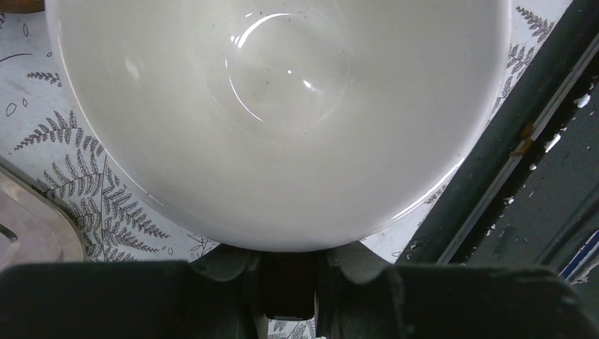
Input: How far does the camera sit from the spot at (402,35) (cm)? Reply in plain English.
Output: The spot at (402,35) sits 10.7 cm from the camera.
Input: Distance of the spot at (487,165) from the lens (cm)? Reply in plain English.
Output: Measured from the camera, the spot at (487,165) is 18.0 cm away.
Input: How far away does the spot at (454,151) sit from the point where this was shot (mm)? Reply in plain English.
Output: Looking through the camera, the spot at (454,151) is about 89 mm away.
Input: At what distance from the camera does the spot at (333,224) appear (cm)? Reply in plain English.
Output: From where the picture was taken, the spot at (333,224) is about 8.7 cm away.
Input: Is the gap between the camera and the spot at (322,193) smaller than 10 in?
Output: Yes
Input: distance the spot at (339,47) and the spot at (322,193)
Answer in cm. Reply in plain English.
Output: The direct distance between the spot at (339,47) and the spot at (322,193) works out to 7.0 cm.
